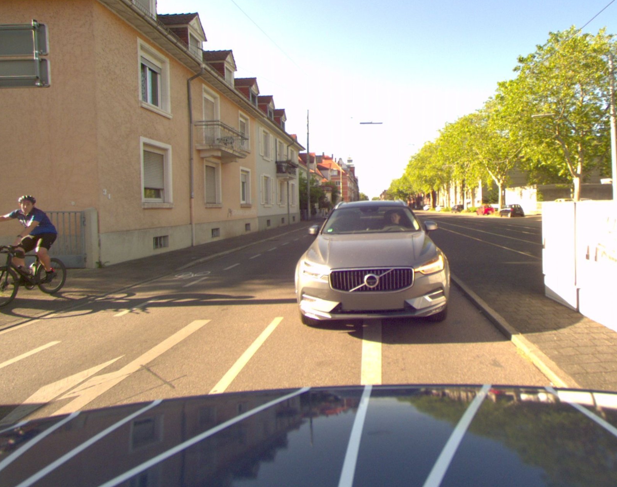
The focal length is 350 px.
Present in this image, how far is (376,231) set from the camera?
23.3 ft

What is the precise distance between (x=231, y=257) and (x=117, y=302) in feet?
18.9

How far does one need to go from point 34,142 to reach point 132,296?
18.5 feet

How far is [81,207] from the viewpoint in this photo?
410 inches

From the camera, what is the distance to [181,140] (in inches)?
557

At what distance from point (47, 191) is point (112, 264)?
2.46 meters

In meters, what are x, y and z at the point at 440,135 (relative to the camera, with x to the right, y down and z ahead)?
(22.84, -18.52, 56.07)

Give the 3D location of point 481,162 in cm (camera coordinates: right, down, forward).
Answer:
(2342, -1075, 4313)

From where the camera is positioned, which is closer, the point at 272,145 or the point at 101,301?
the point at 101,301

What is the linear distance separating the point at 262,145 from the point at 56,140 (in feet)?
46.8

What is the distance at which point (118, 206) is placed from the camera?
1110 cm

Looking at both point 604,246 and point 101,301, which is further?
point 101,301

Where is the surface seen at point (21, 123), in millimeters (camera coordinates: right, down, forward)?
(-7321, -3199, 10366)

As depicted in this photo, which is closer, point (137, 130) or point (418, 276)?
point (418, 276)

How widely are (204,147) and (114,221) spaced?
5.31 meters

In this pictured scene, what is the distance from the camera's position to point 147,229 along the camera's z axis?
40.8 ft

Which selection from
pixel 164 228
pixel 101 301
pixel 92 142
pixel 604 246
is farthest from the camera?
pixel 164 228

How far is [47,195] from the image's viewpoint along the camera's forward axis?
10.5 m

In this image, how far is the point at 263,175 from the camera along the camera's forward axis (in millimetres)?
23915

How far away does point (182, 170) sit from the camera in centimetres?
1426

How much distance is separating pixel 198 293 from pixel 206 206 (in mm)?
9029

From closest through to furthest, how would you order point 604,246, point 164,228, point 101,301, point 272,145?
point 604,246 → point 101,301 → point 164,228 → point 272,145

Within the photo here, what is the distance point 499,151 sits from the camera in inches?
1418
